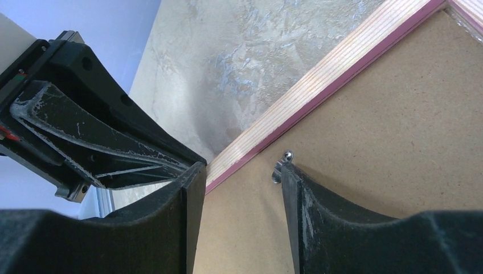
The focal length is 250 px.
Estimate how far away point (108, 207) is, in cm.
47.7
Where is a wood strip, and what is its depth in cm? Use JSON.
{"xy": [398, 16], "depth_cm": 10.9}
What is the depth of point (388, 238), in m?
0.044
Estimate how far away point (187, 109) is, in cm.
27.4
